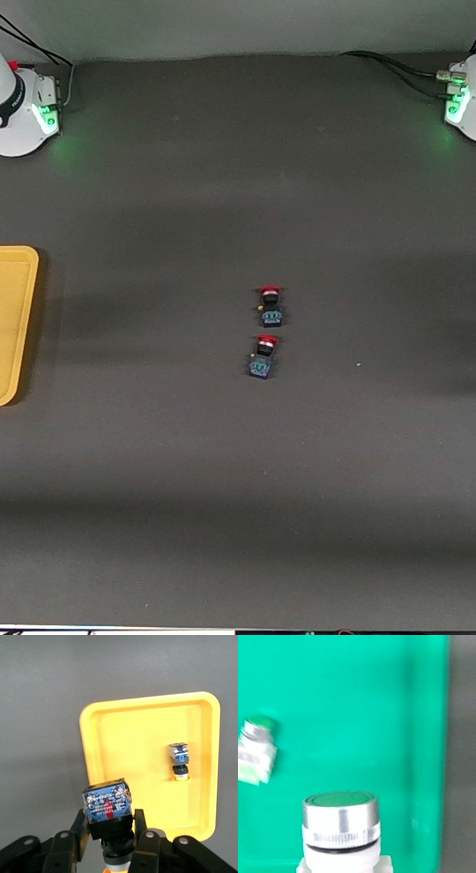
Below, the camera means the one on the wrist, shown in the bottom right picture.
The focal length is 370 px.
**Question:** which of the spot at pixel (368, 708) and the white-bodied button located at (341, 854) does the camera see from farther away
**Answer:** The spot at pixel (368, 708).

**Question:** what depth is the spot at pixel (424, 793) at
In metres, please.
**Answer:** ~0.379 metres.

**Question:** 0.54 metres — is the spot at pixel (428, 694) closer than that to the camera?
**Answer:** Yes.

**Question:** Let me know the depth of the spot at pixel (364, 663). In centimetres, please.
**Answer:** ~35.2 centimetres.

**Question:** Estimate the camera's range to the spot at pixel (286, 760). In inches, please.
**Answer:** ~15.5 inches.

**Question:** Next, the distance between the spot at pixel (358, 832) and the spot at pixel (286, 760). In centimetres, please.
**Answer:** ~27.9 centimetres.

